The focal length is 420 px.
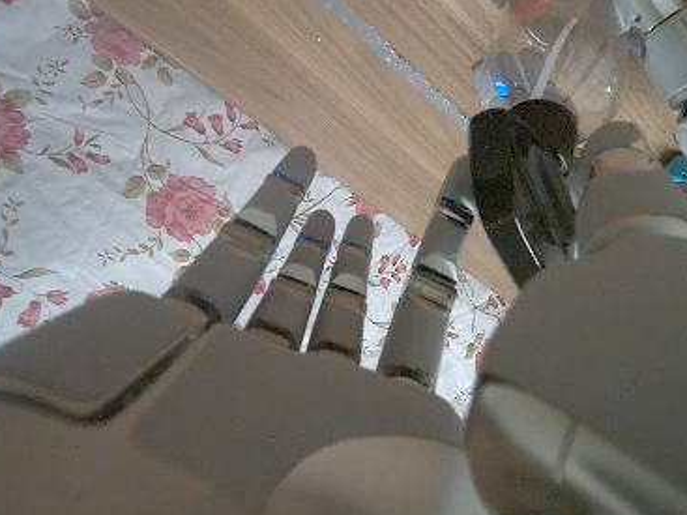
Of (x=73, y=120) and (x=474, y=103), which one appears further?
(x=73, y=120)

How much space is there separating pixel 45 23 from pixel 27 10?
0.061 ft

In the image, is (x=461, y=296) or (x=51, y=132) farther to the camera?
(x=461, y=296)

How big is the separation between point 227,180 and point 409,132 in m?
0.254

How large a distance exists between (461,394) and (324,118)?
50.4 centimetres

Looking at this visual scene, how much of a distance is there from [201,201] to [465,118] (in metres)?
0.341

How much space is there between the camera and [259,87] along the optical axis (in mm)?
501

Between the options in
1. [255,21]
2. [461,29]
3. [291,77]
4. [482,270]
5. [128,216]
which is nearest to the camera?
[461,29]

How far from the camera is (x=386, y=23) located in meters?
0.341

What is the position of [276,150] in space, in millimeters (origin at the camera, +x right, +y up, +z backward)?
(-93, 139, -596)

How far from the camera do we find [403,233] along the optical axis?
69.5 cm

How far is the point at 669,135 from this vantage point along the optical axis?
31.6 cm

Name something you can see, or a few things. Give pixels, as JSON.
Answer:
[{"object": "black cap", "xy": [525, 188]}]

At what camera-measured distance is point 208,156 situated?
555 mm

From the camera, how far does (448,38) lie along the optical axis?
0.327 m

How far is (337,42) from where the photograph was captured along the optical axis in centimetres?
38.2

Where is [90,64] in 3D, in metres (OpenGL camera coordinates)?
(-0.290, 0.206, -0.505)

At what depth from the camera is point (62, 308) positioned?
48.4 cm
